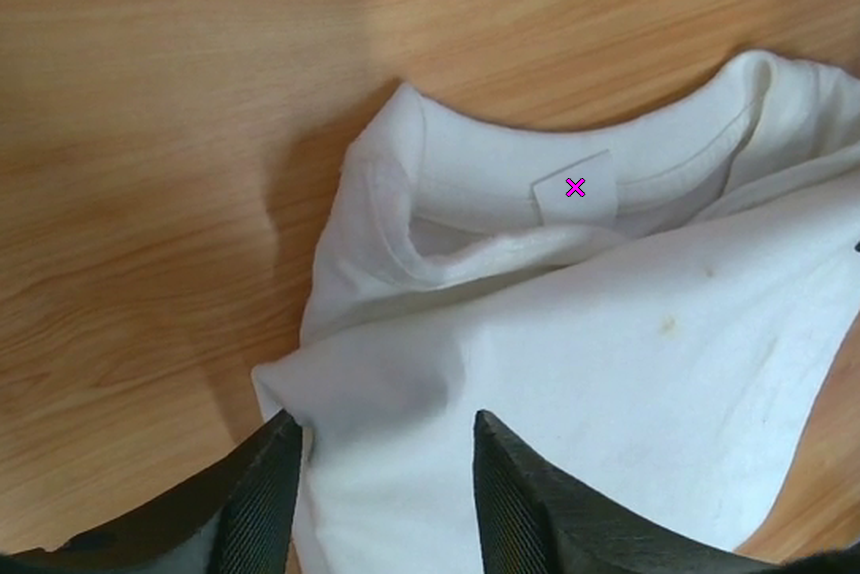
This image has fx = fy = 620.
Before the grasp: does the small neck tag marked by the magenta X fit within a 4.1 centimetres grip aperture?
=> yes
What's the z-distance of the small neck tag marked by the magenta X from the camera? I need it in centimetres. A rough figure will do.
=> 19
